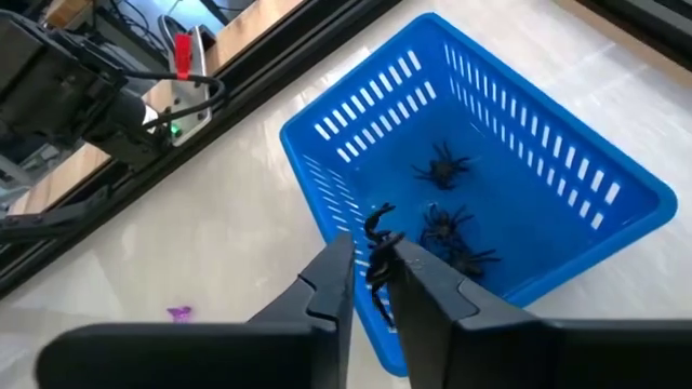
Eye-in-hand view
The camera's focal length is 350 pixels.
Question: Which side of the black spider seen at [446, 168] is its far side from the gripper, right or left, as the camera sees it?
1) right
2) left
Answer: 1)

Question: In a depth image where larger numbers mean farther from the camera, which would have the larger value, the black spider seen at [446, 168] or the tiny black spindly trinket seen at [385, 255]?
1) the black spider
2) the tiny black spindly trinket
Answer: 1)

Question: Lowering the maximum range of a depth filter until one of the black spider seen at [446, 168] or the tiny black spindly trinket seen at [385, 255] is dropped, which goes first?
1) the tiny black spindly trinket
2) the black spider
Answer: 2)

